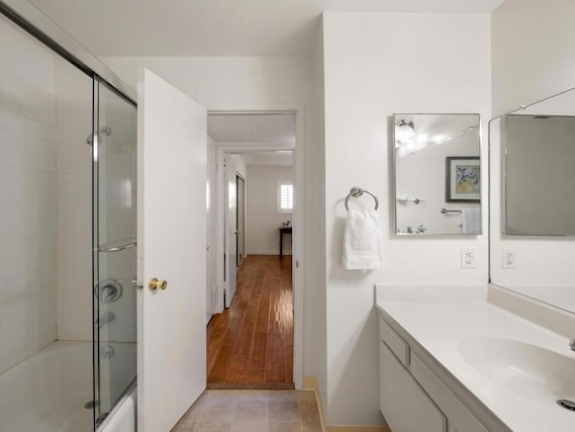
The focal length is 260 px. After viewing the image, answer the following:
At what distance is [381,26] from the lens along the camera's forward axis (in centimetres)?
148

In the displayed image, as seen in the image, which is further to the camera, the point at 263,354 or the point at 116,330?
the point at 263,354

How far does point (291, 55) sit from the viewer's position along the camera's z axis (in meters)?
1.87

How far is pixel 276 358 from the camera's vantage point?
2262mm

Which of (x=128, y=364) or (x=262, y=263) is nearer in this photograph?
(x=128, y=364)

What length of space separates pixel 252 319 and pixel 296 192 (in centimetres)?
185

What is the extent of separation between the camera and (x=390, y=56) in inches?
58.3

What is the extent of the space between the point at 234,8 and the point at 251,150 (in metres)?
1.84

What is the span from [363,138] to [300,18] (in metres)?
0.77

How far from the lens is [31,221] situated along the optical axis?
1.55m

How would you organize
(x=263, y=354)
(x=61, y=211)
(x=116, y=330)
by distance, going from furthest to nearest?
(x=263, y=354)
(x=61, y=211)
(x=116, y=330)

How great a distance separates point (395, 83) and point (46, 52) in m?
1.85

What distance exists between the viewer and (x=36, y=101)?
1.55 m

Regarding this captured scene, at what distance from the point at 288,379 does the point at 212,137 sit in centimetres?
250

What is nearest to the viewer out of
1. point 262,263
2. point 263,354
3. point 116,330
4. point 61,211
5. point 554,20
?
point 554,20

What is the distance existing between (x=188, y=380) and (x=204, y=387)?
0.27 metres

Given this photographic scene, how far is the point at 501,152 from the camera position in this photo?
145cm

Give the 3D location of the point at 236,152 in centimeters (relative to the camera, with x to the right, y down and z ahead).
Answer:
(-63, -79, 323)

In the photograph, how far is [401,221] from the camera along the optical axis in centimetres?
148

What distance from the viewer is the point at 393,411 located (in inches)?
49.8

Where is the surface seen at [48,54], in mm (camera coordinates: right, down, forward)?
(-1279, -863, 1343)

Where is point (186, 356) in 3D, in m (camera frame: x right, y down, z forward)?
(-0.63, 0.87, 1.61)

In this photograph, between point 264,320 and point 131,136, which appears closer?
point 131,136
